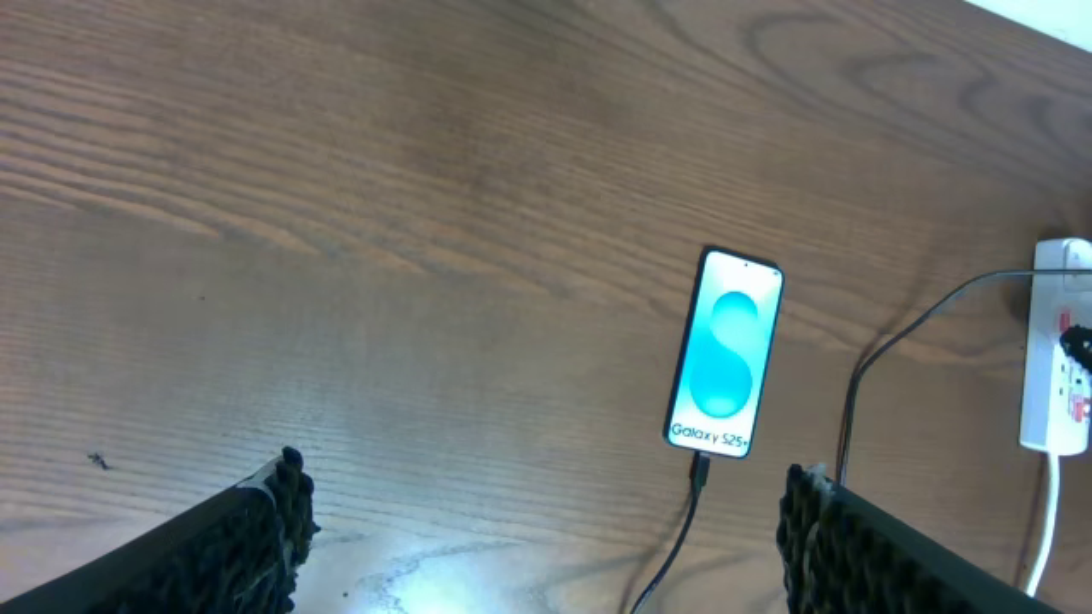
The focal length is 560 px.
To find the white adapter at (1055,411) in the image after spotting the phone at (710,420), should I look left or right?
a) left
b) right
b
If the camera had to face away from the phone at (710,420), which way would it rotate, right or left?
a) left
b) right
a
